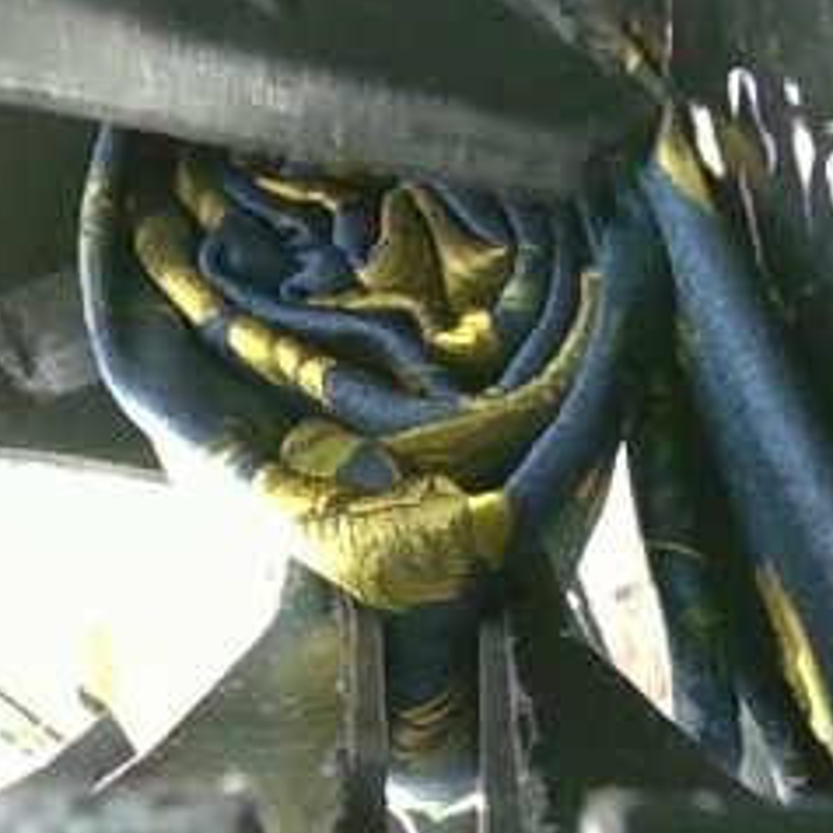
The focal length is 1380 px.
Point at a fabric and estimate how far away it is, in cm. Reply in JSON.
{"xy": [421, 365], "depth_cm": 13.3}
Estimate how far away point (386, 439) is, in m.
0.128
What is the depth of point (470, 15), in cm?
12.3
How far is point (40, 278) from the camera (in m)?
0.193
